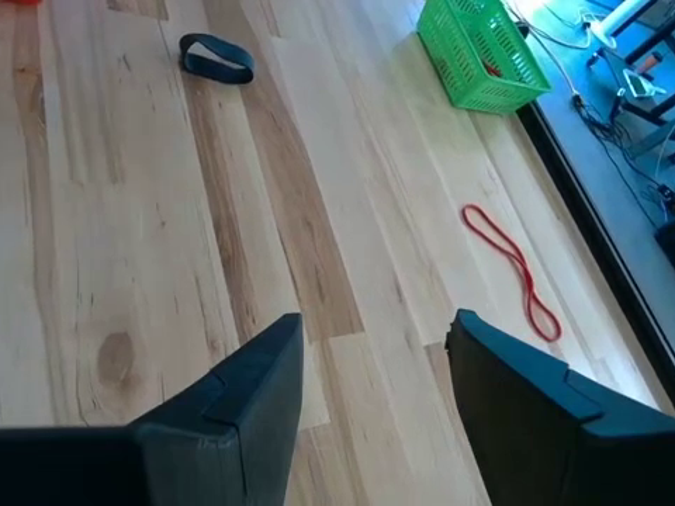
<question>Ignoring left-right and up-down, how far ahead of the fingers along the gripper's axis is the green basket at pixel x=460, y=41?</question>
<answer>424mm</answer>
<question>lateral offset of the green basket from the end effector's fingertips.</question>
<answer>Right 115mm</answer>
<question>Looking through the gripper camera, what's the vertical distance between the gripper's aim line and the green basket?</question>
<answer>Up 97mm</answer>
